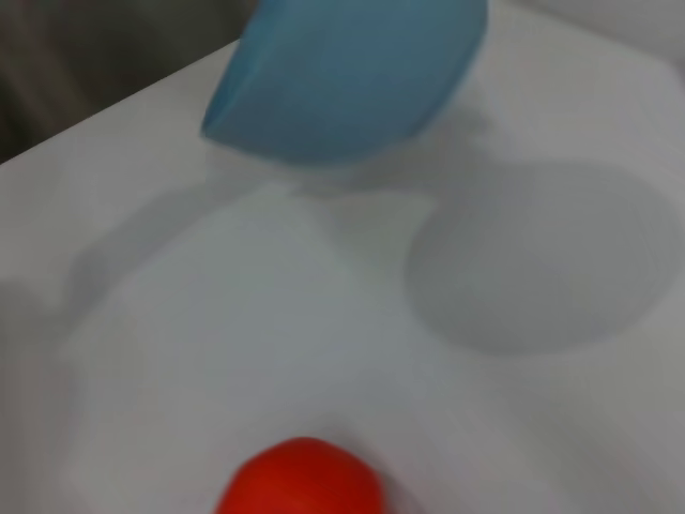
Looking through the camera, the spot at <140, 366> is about 15.7 inches away.
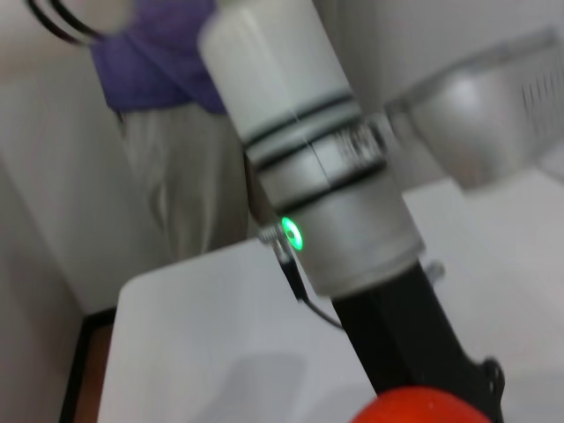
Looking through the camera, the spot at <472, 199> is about 26.1 inches away.
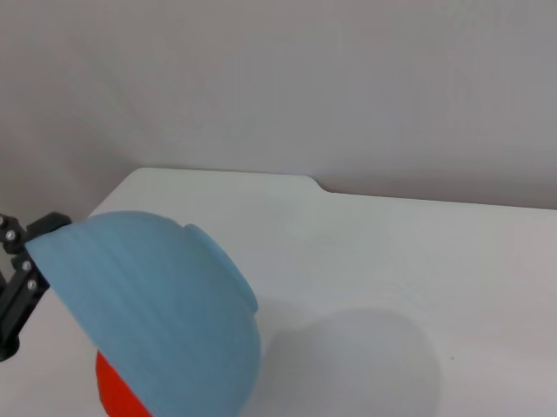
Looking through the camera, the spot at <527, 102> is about 15.3 inches away.
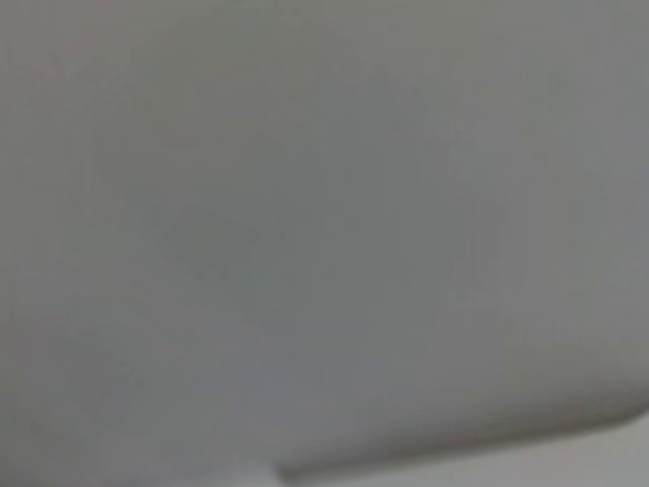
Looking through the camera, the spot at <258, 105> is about 12.3 inches away.
